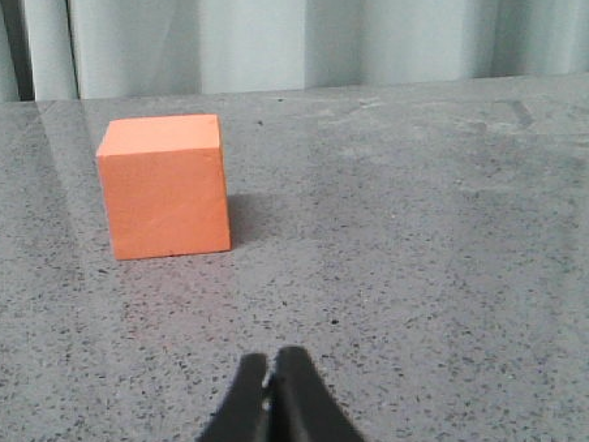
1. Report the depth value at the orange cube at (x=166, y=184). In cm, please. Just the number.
32.1
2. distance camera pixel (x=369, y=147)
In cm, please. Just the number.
48.4
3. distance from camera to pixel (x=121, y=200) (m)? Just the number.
0.321
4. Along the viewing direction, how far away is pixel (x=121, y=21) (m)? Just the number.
0.615
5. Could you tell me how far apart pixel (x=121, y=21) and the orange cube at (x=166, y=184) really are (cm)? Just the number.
35.6
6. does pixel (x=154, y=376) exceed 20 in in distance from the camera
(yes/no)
No
